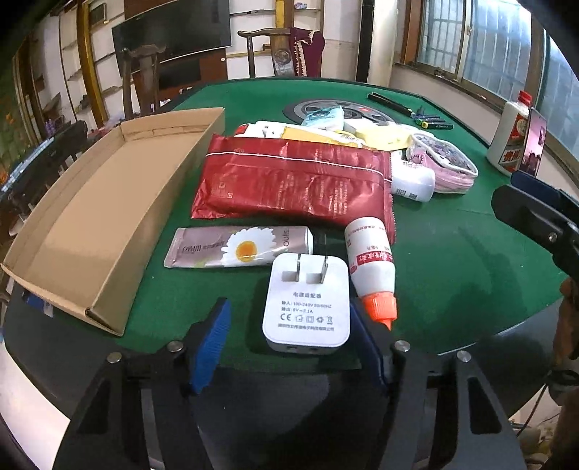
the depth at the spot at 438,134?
34.2 centimeters
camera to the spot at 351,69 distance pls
176.8 centimeters
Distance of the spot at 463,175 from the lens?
17.2 centimeters
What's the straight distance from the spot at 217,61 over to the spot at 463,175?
240.8 centimeters
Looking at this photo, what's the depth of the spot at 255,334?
11.2 centimeters
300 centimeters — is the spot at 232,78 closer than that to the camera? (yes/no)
yes
